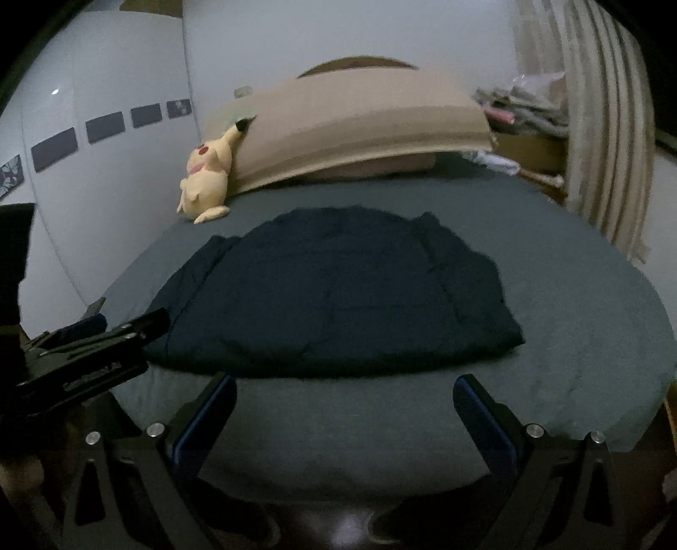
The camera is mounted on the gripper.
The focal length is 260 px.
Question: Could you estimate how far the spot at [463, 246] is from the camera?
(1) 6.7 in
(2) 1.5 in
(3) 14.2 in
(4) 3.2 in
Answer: (3) 14.2 in

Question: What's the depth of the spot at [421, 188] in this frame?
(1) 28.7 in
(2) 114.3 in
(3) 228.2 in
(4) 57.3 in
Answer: (1) 28.7 in

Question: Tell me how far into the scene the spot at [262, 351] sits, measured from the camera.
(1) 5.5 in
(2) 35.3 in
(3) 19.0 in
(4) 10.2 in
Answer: (4) 10.2 in

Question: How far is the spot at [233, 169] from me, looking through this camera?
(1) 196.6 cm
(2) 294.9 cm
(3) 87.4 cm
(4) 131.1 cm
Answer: (3) 87.4 cm

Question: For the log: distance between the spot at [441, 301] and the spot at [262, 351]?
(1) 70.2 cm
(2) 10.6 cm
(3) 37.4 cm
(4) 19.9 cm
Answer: (4) 19.9 cm

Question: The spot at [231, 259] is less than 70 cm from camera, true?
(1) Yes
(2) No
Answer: (1) Yes

